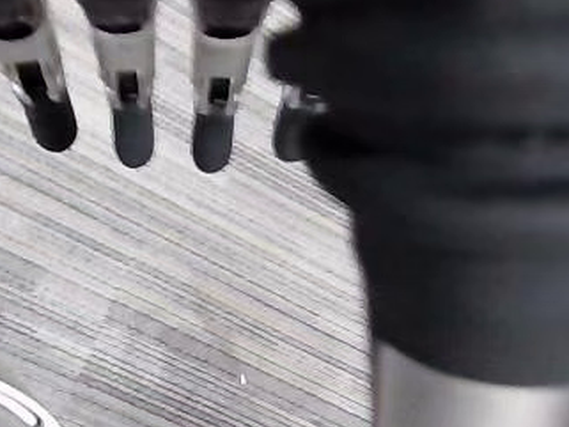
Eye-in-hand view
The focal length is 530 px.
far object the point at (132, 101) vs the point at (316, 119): The point at (132, 101).
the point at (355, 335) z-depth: 64.9 centimetres.
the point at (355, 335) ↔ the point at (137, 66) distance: 54.0 centimetres.
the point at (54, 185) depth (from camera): 53.6 centimetres.
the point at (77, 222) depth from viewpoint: 53.8 centimetres.
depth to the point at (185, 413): 53.9 centimetres.
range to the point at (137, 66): 15.9 centimetres.
